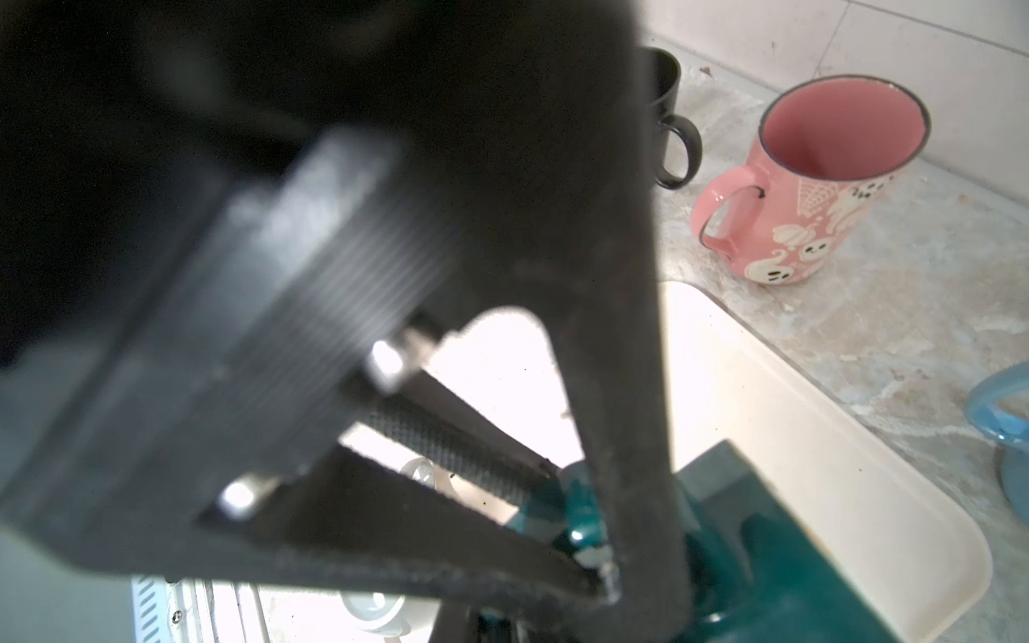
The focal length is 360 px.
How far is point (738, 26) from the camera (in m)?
0.387
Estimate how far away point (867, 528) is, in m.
0.247
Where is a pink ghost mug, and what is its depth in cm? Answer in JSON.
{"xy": [844, 128], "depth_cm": 25.4}
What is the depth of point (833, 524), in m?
0.252
